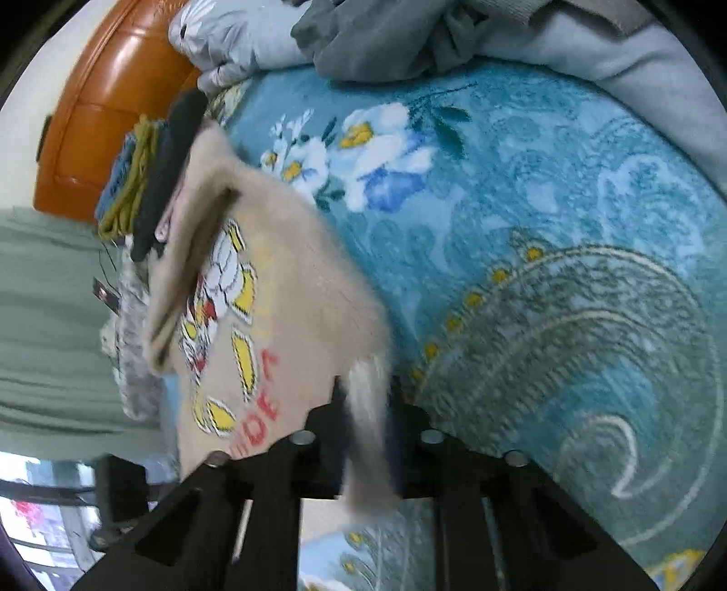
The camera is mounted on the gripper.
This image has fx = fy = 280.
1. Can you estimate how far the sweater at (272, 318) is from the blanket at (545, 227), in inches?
6.1 inches
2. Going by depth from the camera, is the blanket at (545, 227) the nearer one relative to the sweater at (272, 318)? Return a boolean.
true
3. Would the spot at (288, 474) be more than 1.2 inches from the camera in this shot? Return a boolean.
true
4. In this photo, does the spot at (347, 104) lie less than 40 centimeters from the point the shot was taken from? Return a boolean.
true
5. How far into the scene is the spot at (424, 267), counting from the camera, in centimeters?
12.5 centimeters
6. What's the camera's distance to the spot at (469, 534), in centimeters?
4.4 centimeters
